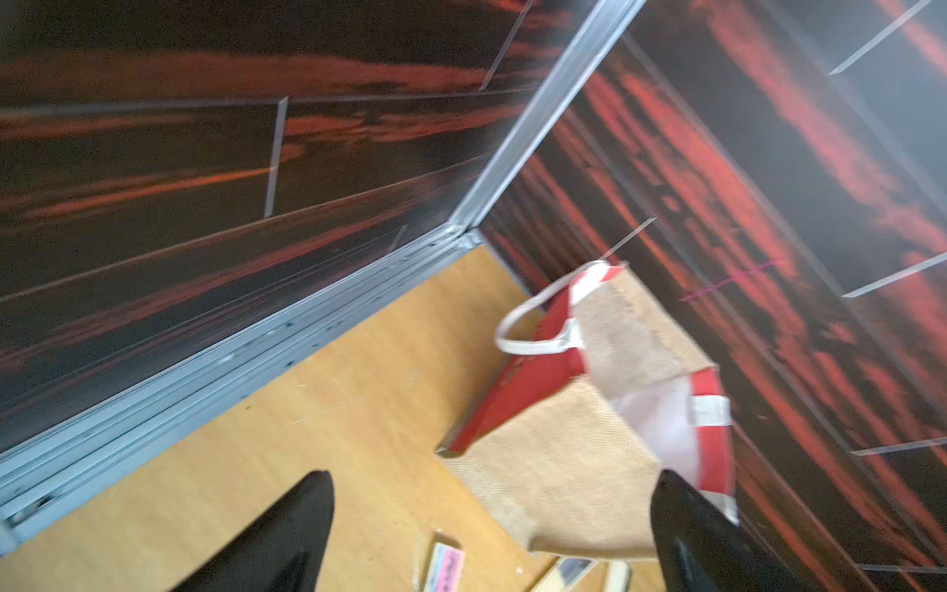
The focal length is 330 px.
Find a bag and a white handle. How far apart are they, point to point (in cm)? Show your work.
Bag: at (603, 405), depth ≈ 27.8 cm
White handle: at (567, 340), depth ≈ 31.7 cm
Offset across the image ≈ 5.1 cm
Depth offset = 31.7 - 27.8 = 3.9 cm
Total distance = √(offset across the image² + depth offset²) = √(5.1² + 3.9²) = 6.4 cm
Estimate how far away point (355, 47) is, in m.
0.214
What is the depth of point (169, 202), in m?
0.208
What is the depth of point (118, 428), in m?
0.298
